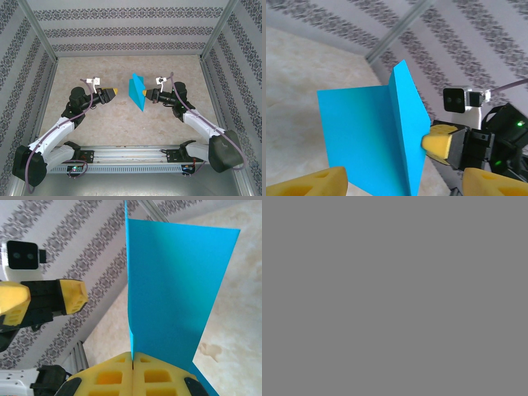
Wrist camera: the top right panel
The fingertips would draw even with the paper seen at column 374, row 146 after a forward move of 4.5 in.
The paper seen at column 374, row 146 is positioned to the gripper's left.
